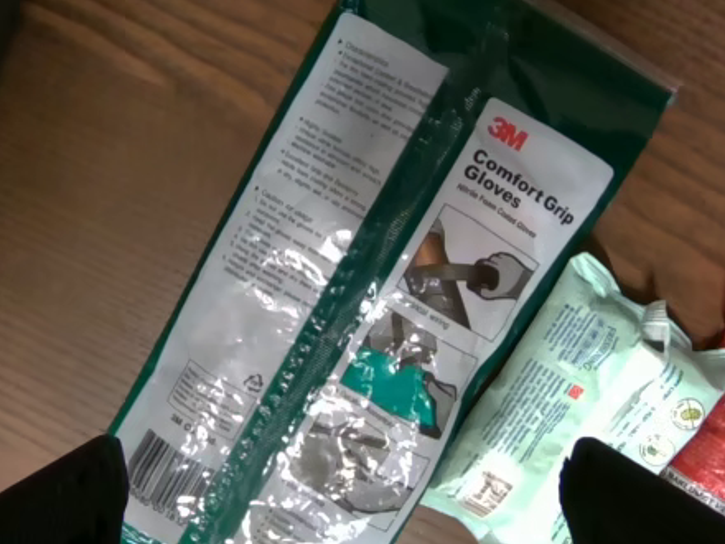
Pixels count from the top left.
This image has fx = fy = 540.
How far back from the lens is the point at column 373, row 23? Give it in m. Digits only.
0.217

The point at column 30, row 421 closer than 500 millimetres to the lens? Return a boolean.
true

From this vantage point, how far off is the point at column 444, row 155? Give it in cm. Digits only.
21.3

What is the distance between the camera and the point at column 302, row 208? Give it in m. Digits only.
0.220

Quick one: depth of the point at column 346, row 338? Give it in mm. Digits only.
222

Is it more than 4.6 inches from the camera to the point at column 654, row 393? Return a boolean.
true

